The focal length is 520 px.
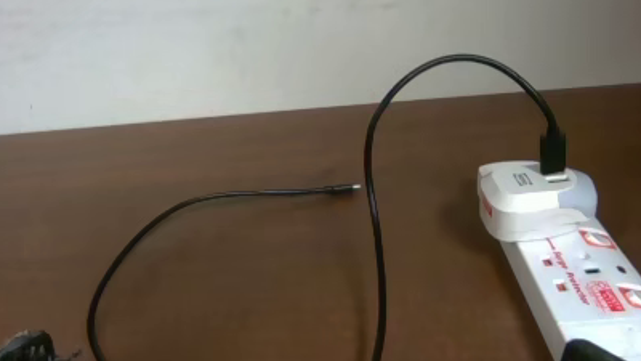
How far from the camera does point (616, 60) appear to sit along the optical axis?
59.4 centimetres

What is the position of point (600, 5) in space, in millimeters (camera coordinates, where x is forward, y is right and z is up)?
(562, 303, 190)

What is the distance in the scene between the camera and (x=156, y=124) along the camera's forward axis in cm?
62.5

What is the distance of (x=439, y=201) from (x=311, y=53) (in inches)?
9.61

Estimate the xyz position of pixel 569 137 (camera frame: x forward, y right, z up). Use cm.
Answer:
(51.4, 24.5, 4.3)

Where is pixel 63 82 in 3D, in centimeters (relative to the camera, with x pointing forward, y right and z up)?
(60.0, -30.2, 11.5)

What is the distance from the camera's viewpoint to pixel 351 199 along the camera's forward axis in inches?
17.75

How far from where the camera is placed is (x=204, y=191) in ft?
1.586

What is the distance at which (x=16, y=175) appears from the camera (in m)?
0.540

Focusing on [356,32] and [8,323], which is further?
[356,32]

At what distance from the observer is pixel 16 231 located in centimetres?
45.1

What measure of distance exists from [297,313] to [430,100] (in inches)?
14.26

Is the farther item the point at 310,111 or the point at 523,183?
the point at 310,111

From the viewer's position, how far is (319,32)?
575mm

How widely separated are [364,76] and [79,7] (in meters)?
0.325

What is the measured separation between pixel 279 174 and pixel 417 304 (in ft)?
0.679

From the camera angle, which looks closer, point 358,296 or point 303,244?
point 358,296

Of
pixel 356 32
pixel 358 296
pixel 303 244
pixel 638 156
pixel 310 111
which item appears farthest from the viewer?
pixel 310 111

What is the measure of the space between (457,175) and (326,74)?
0.210 meters

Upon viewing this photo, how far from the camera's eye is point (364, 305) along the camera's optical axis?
344mm

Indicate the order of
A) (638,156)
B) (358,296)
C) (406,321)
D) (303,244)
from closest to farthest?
(406,321) → (358,296) → (303,244) → (638,156)

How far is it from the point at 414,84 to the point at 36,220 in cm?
42.3

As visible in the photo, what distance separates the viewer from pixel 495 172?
1.193 feet
